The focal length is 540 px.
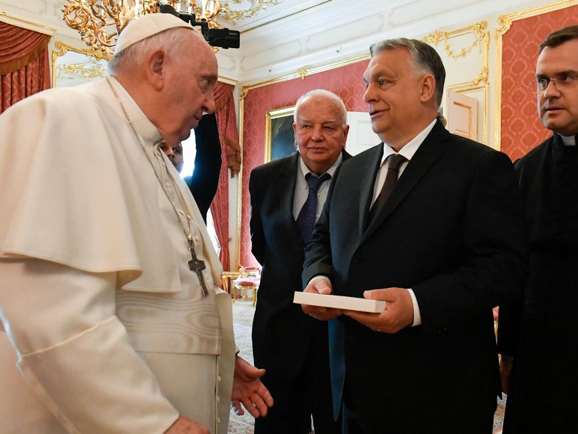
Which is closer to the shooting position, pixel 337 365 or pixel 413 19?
pixel 337 365

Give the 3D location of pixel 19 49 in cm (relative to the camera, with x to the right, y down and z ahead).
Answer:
(-380, -237, 783)

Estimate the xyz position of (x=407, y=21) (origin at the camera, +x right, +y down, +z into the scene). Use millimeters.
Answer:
(1723, -2841, 7742)

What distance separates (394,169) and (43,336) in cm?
108

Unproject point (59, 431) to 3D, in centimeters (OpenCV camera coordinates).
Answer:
(-46, 43, 110)

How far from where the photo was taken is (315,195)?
2.44m

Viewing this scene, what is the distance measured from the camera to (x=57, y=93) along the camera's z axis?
1.16 m

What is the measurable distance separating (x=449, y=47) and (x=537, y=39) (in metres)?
1.23

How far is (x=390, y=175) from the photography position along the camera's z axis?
1641mm

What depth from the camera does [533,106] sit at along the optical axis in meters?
6.35

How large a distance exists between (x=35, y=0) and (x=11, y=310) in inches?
332

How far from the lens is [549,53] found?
5.59ft

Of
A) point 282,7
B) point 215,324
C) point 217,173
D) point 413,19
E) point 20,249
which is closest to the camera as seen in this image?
point 20,249

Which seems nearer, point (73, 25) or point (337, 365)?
point (337, 365)

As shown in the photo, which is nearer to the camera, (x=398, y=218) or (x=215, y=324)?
(x=215, y=324)

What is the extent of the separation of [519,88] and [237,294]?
640cm

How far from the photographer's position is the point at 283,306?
2.30m

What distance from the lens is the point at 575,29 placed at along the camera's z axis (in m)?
1.68

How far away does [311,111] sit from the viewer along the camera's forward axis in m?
2.50

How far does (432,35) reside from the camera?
24.3 ft

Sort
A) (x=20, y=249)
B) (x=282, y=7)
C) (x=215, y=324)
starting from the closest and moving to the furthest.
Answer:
(x=20, y=249), (x=215, y=324), (x=282, y=7)

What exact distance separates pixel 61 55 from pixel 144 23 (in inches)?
310

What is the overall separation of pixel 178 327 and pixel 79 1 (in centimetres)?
456
